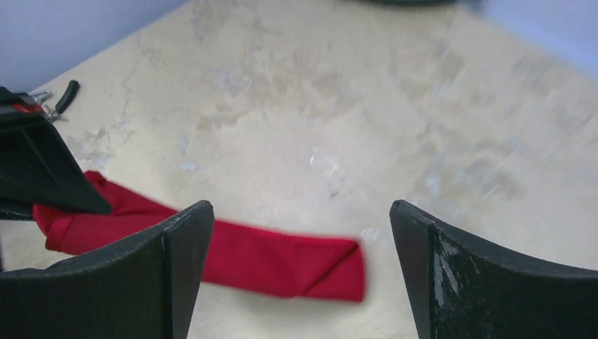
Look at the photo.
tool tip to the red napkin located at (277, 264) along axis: 1.0 in
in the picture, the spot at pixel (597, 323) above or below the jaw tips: below
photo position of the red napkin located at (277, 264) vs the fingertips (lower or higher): lower
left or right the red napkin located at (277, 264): left
